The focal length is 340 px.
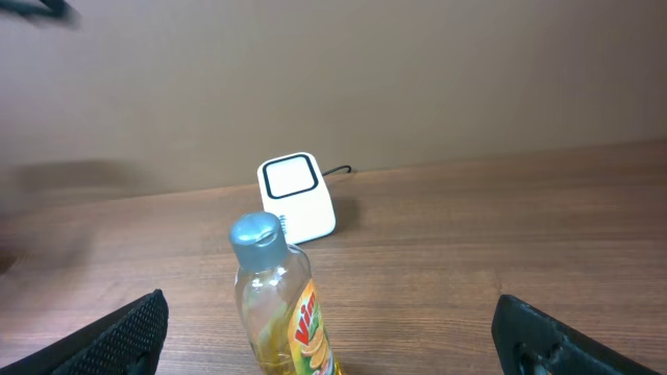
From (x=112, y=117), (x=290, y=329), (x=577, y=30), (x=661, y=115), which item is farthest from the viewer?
(x=112, y=117)

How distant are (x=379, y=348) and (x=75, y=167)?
0.79 meters

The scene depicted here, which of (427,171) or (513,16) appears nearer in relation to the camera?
(513,16)

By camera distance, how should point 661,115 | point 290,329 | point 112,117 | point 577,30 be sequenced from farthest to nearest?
1. point 112,117
2. point 661,115
3. point 577,30
4. point 290,329

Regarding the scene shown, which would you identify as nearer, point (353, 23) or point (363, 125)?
point (353, 23)

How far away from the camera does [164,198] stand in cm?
72.2

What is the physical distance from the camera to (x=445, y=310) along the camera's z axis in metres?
0.32

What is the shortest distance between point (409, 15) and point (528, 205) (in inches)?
12.42

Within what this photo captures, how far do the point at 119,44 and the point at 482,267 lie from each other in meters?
0.67

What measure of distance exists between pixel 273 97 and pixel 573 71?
1.537 ft

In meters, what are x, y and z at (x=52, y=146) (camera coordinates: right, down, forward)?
(-0.606, -0.088, 0.731)

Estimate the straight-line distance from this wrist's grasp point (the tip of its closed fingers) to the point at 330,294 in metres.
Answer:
0.28

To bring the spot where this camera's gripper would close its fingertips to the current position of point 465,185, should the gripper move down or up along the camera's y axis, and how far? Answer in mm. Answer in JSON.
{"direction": "up", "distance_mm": 36}

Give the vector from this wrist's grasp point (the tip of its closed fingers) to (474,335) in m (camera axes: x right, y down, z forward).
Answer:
(0.124, 0.093, 0.193)

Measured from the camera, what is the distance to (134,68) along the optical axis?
0.61m

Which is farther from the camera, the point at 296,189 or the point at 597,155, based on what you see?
the point at 597,155

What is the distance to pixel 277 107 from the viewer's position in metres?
0.60

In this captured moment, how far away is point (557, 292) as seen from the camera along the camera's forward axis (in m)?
0.31

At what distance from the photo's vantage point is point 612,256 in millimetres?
336

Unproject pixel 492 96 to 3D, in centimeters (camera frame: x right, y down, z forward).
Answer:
(25.6, -14.2, 53.1)

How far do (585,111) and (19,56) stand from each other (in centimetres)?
99.8

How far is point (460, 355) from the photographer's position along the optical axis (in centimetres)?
27.4

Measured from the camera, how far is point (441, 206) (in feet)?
1.57

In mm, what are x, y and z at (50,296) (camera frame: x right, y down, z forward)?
(-394, 155, 471)

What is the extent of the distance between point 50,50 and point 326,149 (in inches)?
21.29

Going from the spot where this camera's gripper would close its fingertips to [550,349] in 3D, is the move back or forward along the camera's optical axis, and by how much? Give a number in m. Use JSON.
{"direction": "back", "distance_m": 0.024}

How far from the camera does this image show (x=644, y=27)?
1.479ft
